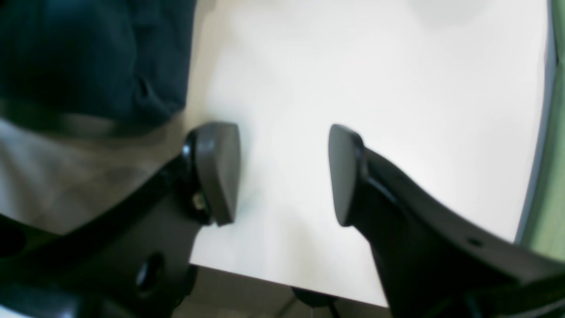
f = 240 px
Which is the more faraway one, pixel <227, 91> or pixel <142, 224>? Tell me briefly.
I think pixel <227, 91>.
More than 30 cm between the camera and pixel <27, 153>? (Y/N)
N
Using depth, how far is the shirt at pixel <88, 58> from pixel <302, 105>? Tell me briefly.
Straight line: 14.6 cm.
Estimate how far from the lens the shirt at pixel <88, 58> is. Tell me briefly.
I'd say 15.7 cm.
Let me know the depth of pixel <302, 105>. Tell me briefly.
I'd estimate 17.8 cm.
Could you work out the distance between pixel <27, 153> and pixel <142, 224>? Tell me briefly.
I'd say 17.3 cm.
Need depth of pixel <374, 285> from the camera. Tell me briefly.
Depth: 18.3 cm.
Give me the depth of pixel <359, 108>. Tell me briefly.
18.2 cm or so.
